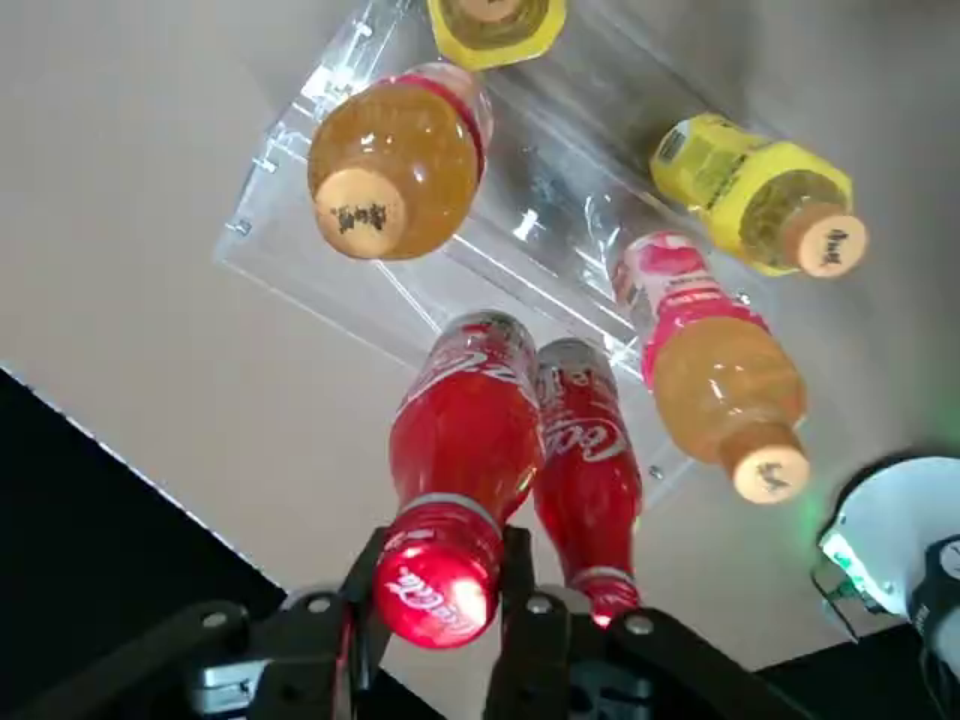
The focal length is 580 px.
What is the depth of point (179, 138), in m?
0.458
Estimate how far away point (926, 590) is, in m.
0.497
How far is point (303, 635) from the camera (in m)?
0.099
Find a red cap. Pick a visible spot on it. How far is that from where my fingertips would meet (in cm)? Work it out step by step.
Where the fingertips would meet: at (451, 557), depth ≈ 15.6 cm
Red cap: at (438, 569), depth ≈ 12.3 cm
Ahead = object depth − fingertip depth = 12.3 − 15.6 = -3.3 cm
Right of the fingertips ≈ -0.1 cm
Down from the fingertips ≈ -0.8 cm
Total distance = √(ahead² + right² + down²) = √((-3.3)² + (-0.1)² + (-0.8)²) = 3.4 cm
